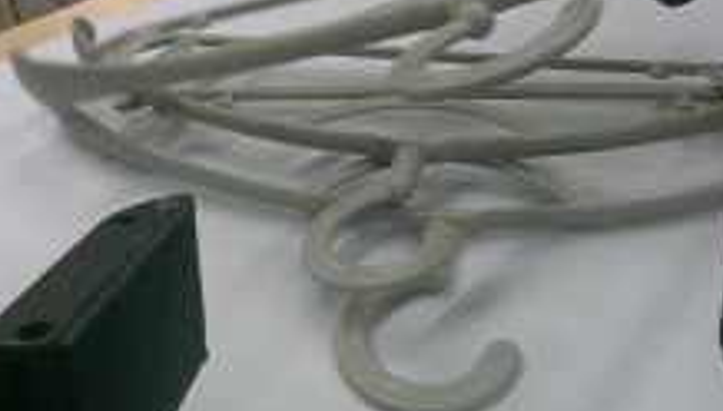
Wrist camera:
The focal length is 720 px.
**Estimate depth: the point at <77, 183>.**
351 mm.

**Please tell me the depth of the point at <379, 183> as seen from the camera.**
315 mm.

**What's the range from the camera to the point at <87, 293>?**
75 mm.

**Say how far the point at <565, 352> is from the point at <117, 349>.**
201 mm.

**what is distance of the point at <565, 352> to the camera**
249 mm.

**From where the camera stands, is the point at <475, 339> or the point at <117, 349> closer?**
The point at <117, 349>.

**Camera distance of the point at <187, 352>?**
95 mm.

